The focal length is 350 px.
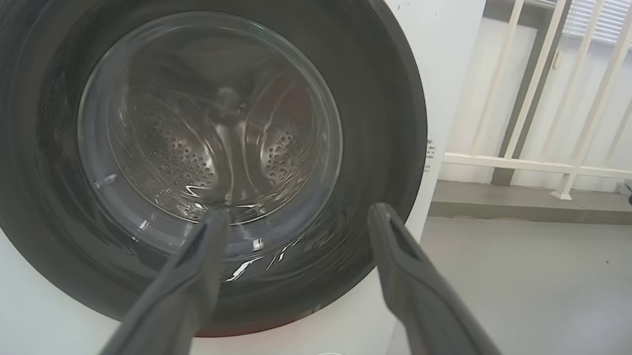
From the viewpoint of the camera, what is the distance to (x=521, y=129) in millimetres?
1531

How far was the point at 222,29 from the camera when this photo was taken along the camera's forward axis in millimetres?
382

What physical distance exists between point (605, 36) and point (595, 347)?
1254mm

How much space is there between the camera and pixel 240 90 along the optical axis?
1.417 feet

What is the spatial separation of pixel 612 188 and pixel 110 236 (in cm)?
221.4

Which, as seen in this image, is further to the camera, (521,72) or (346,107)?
(521,72)

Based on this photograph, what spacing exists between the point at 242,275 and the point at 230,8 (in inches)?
13.13

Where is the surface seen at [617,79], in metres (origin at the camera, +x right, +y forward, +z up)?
(1.337, 1.508, 0.433)

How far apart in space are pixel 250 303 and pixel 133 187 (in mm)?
216

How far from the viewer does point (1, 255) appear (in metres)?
0.406

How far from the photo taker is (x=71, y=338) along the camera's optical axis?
467mm

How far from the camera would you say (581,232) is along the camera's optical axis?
61.03 inches

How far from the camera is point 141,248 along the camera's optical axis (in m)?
0.449

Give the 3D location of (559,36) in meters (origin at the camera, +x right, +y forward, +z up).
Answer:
(1.000, 1.410, 0.577)

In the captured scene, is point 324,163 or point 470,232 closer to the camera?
point 324,163

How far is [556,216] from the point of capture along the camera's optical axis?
5.113 ft
